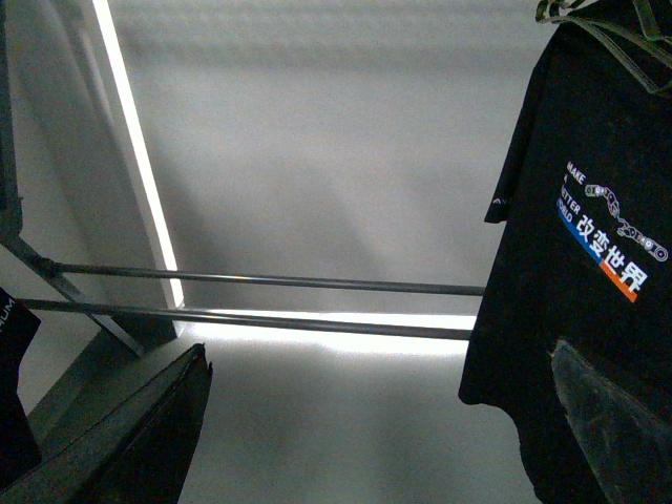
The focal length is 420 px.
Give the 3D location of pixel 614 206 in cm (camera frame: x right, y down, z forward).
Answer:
(34.9, -6.4, 52.0)

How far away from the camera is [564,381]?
9.5 cm

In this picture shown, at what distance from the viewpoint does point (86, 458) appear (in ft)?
0.214

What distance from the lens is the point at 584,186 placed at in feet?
1.882

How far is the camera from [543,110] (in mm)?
639

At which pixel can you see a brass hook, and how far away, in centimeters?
(588, 24), 45.3 centimeters

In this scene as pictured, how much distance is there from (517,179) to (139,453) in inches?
30.42

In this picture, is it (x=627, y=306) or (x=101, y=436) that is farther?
(x=627, y=306)

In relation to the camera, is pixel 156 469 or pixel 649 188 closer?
pixel 156 469

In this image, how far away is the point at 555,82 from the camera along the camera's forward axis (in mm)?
613

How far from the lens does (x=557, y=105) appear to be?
2.013ft

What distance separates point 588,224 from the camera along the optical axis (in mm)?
574

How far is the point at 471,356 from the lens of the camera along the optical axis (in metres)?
0.832

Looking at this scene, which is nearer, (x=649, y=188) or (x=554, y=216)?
(x=649, y=188)

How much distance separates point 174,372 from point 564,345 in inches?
3.42

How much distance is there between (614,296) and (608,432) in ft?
1.791

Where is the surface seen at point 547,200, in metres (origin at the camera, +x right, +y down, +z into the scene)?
(0.331, -0.089, 0.651)

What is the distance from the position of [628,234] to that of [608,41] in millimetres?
220
